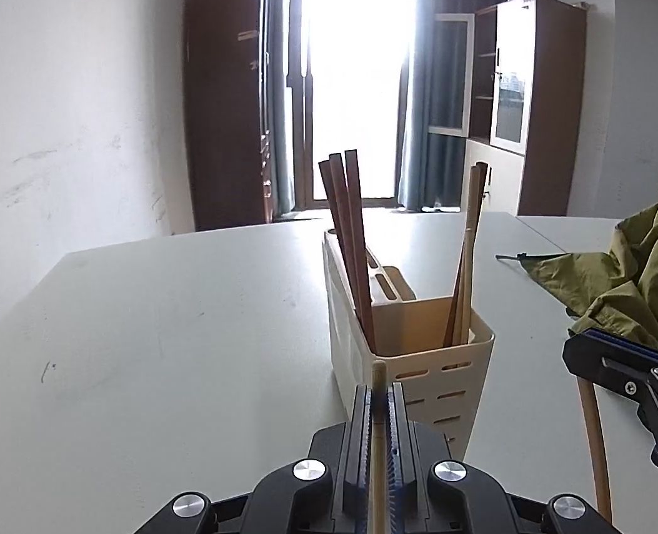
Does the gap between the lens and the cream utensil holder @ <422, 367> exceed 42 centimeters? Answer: nope
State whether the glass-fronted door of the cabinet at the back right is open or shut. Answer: Open
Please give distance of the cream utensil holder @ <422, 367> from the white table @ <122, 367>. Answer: Best guess: 41.6 centimeters.
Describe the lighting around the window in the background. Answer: The window is overexposed, with bright daylight washing out the view outside.
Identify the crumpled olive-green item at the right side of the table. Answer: It is a crumpled piece of olive-green fabric, possibly a bag or garment.
